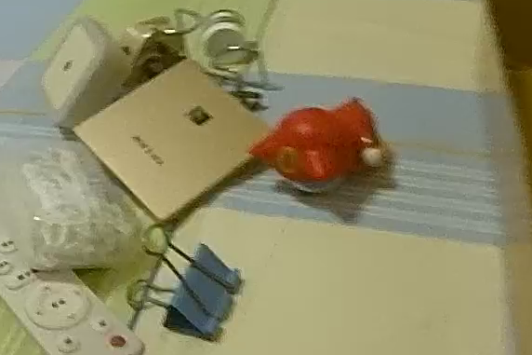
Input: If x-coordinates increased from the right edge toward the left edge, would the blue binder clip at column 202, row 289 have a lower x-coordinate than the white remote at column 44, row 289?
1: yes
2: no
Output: 1: yes
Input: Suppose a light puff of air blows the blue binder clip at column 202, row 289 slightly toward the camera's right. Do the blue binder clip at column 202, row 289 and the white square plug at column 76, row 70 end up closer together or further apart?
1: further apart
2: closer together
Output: 1: further apart
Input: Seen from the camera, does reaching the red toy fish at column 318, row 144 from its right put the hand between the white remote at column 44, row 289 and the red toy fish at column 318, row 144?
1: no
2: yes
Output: 1: no
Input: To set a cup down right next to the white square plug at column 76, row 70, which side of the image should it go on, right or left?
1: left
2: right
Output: 1: left
